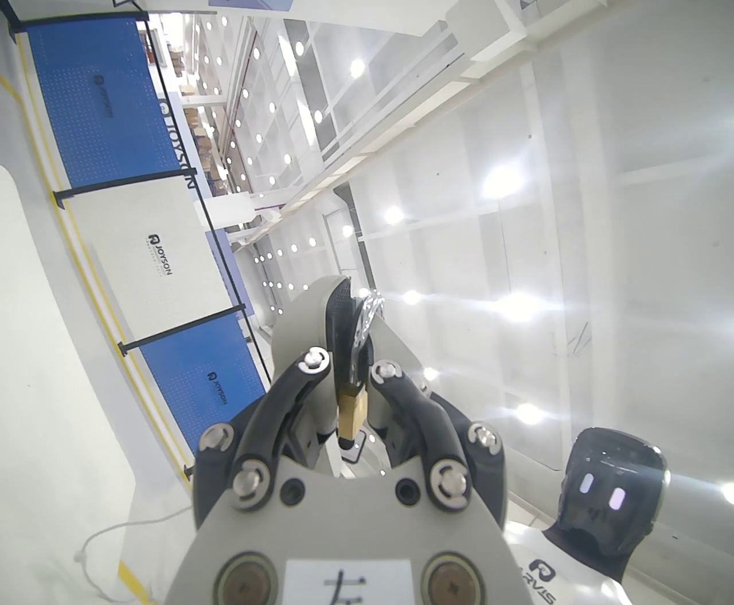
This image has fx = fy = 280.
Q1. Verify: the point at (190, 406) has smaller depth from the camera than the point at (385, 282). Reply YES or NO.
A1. YES

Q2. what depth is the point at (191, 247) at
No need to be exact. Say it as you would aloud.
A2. two hundred forty-five centimetres

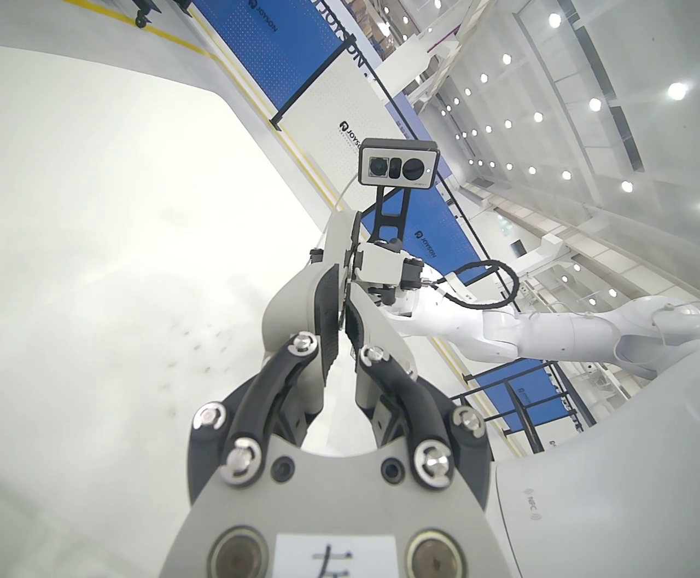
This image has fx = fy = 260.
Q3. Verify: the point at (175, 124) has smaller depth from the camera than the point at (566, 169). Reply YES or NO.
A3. YES

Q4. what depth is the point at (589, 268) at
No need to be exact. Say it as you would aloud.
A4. five hundred ninety-one centimetres

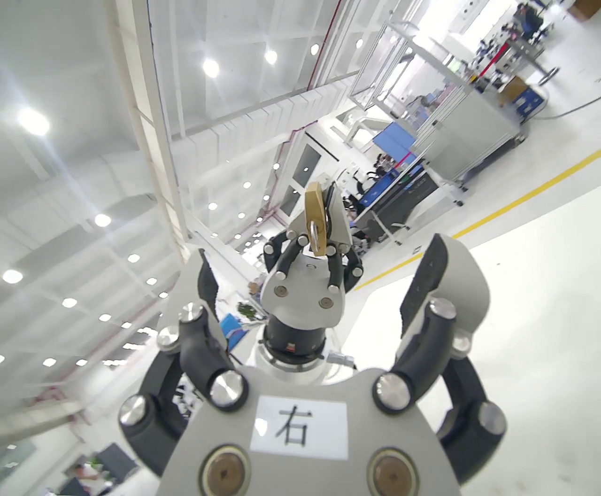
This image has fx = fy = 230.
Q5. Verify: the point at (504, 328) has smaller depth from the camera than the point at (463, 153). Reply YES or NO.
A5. YES

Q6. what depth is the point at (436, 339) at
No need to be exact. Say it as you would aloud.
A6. seven centimetres

